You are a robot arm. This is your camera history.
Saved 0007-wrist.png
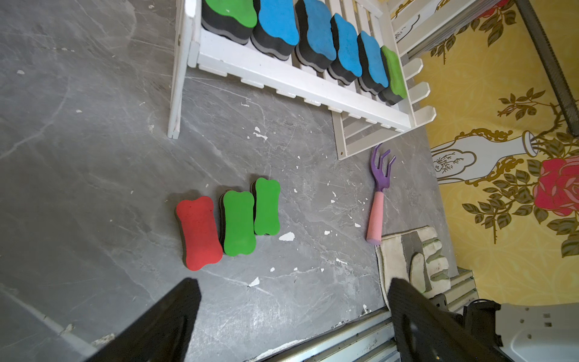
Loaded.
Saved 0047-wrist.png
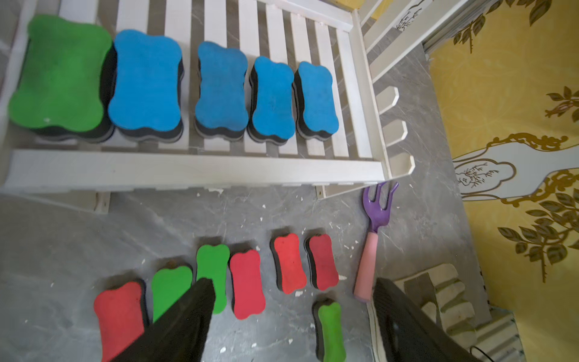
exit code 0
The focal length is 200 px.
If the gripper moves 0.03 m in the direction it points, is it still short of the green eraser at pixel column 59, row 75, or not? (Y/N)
Y.
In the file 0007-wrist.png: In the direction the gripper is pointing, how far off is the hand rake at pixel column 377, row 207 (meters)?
0.271 m.
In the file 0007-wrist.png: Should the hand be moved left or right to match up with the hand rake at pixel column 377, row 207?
Right.
